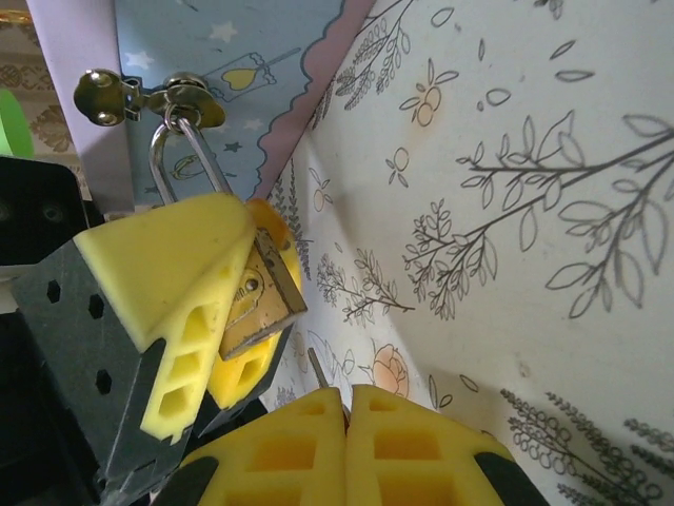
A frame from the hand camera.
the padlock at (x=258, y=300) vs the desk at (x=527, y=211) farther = the padlock
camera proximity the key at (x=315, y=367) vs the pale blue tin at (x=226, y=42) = the pale blue tin
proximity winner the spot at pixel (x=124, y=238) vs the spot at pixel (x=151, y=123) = the spot at pixel (x=124, y=238)
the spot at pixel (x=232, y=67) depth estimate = 11 centimeters
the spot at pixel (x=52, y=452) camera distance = 11 centimeters
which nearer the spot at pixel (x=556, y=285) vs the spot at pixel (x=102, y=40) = the spot at pixel (x=556, y=285)
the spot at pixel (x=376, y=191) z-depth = 11 centimeters
